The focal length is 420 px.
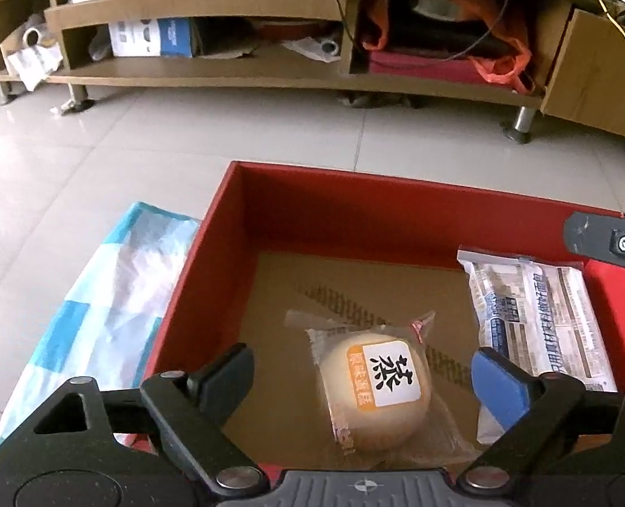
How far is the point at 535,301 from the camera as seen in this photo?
0.811 ft

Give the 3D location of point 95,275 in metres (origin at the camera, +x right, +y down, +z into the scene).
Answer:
(-0.162, 0.016, 0.284)

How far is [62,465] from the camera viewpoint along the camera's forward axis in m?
0.058

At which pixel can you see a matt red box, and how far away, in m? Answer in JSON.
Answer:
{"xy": [179, 292], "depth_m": 0.190}

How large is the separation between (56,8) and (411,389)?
102.9cm

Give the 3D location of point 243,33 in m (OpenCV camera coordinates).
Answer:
(-0.175, -0.513, 0.889)

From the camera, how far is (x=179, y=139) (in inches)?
33.34

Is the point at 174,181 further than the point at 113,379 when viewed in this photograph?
Yes

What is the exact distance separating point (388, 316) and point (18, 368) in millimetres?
575

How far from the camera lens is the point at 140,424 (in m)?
0.094

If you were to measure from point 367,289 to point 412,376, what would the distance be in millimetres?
98

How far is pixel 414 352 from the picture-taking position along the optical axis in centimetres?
19.9

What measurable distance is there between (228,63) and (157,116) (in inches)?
8.45

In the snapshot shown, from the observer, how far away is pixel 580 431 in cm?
7.9

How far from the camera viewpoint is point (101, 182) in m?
0.769

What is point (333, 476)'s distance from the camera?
0.061 meters

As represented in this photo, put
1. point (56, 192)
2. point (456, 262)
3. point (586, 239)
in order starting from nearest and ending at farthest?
point (586, 239)
point (456, 262)
point (56, 192)

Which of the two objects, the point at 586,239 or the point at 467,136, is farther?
the point at 467,136
